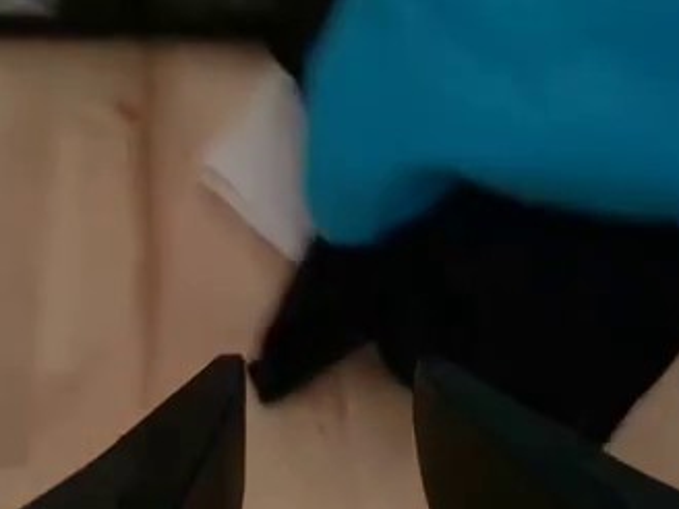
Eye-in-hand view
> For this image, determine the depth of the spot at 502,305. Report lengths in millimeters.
261 millimeters.
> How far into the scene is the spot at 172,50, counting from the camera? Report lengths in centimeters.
43.1 centimeters.
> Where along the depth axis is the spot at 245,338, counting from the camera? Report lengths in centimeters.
32.4 centimeters.
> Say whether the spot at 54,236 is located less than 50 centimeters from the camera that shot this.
Yes.
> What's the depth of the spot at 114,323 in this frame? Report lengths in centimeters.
31.5 centimeters.
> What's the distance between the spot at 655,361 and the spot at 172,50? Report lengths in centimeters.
33.0 centimeters.
